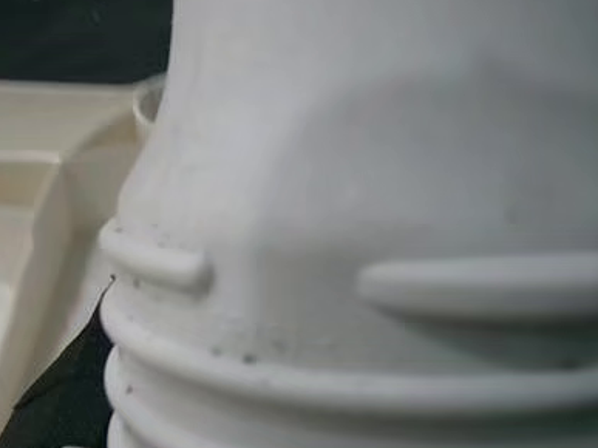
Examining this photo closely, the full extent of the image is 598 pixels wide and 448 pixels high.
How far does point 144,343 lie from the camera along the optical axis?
0.206ft

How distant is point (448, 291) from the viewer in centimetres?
5.6

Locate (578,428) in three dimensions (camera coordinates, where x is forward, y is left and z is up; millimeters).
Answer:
(57, -25, -19)

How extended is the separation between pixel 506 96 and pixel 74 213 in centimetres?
21.3

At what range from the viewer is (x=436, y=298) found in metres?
0.056

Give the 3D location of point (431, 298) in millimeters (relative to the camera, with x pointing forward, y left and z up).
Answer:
(56, -12, -7)

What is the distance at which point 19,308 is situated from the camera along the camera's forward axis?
0.202 m

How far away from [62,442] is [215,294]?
0.024 m

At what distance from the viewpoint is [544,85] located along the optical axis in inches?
2.45

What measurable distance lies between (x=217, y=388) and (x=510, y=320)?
1.08 inches

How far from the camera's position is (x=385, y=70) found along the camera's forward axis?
60 mm

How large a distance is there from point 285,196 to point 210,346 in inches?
0.63

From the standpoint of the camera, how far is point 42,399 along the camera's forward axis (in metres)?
0.072

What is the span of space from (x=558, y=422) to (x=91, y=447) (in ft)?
0.153

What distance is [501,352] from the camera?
0.056 meters

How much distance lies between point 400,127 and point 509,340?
22 millimetres

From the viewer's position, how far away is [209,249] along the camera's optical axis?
0.060m

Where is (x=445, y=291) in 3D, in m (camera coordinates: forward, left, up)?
(0.056, -0.013, -0.006)
